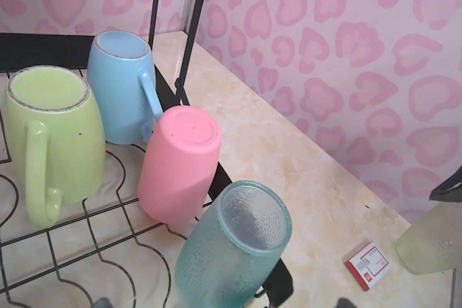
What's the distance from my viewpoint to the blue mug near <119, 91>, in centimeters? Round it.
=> About 28 centimeters.
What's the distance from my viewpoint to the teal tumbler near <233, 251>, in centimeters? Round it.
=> About 17 centimeters.
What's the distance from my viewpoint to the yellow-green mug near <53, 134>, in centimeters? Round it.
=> About 20 centimeters.
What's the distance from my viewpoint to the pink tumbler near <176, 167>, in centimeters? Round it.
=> About 23 centimeters.
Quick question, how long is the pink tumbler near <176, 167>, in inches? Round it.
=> About 5 inches.
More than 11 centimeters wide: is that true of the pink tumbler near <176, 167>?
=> nope
